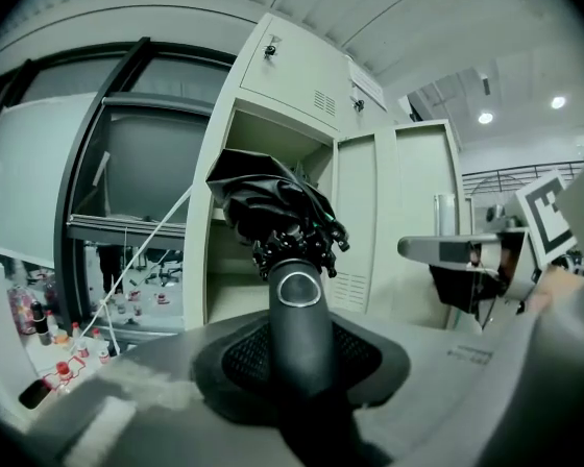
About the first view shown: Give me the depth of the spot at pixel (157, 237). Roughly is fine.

0.72 metres

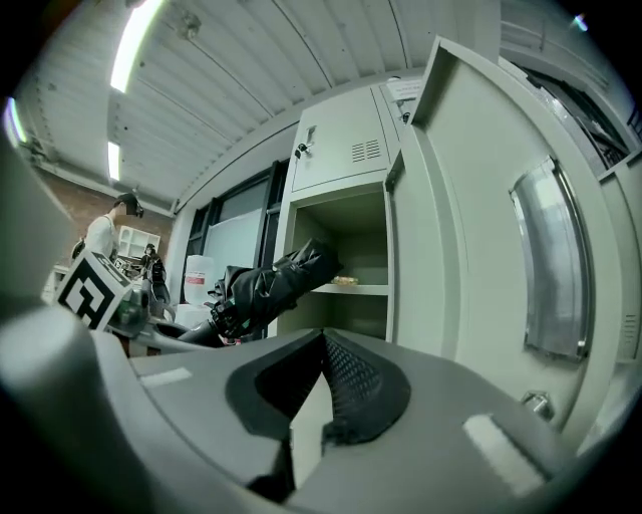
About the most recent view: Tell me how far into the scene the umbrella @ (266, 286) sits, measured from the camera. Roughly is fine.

0.19 metres

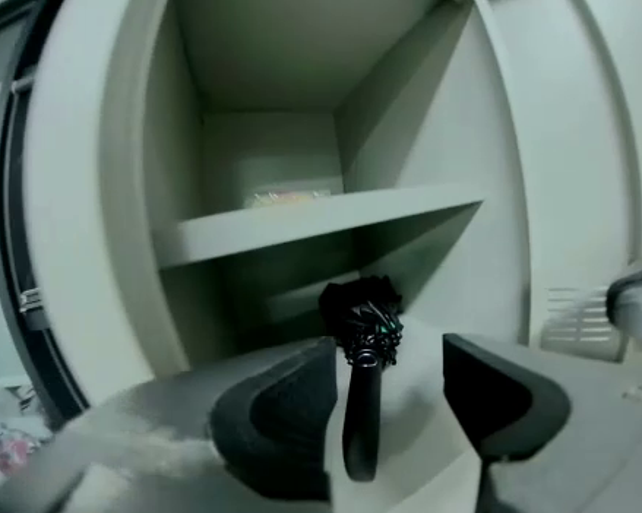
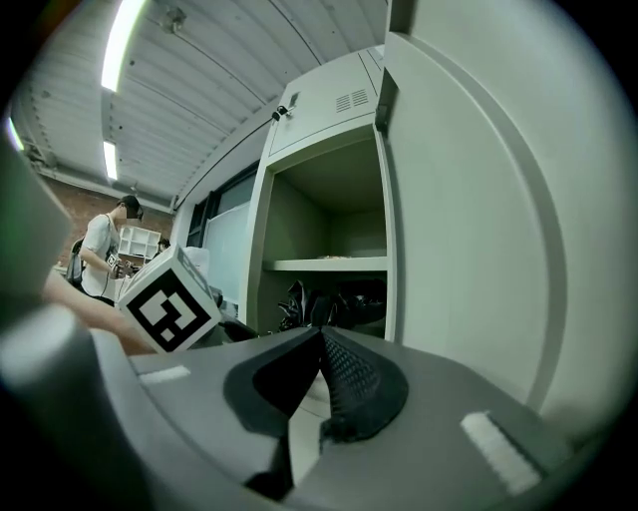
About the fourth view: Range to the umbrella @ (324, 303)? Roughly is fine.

0.22 metres

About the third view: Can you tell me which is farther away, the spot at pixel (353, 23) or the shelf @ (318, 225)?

the spot at pixel (353, 23)

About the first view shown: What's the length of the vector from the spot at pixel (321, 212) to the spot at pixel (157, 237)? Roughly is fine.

0.98 metres

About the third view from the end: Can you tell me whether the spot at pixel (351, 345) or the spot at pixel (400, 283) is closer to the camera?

the spot at pixel (351, 345)

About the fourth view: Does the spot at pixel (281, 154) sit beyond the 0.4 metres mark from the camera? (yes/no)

no

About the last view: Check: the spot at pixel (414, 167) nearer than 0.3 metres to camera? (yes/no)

yes

